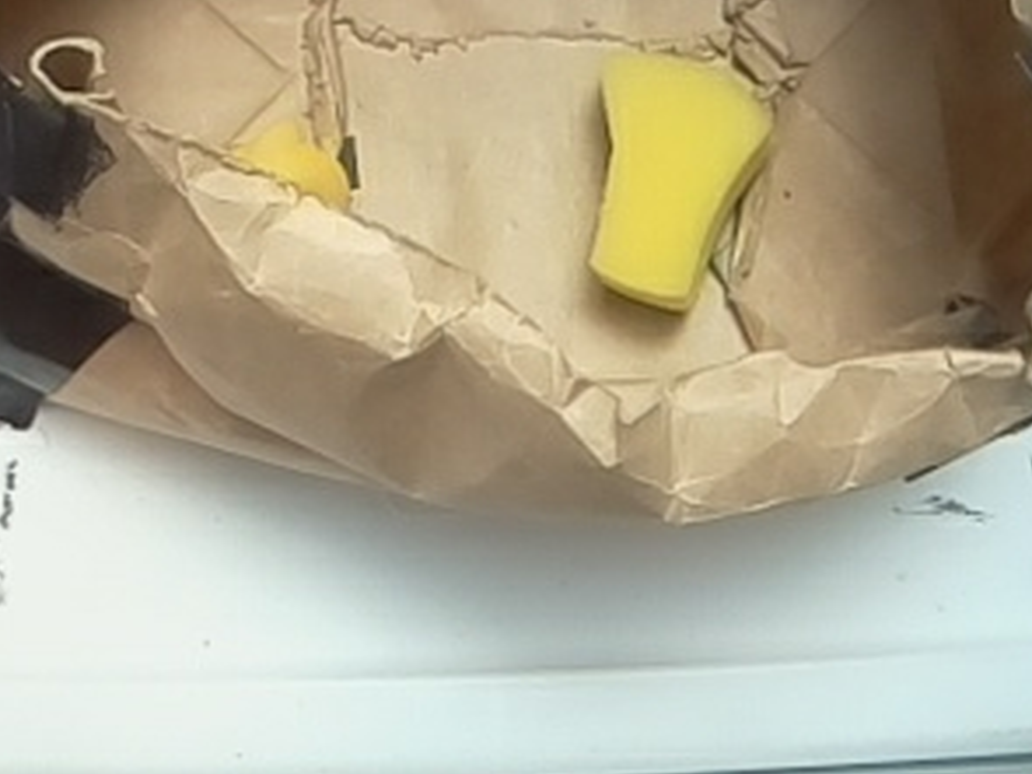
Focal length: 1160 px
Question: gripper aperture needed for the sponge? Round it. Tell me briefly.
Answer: The sponge has a width of 3 centimeters.

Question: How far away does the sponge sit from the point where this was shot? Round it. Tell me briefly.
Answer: The depth of the sponge is 27 centimeters.

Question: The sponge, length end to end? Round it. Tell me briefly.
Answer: The actual length of the sponge is close to 6 centimeters.

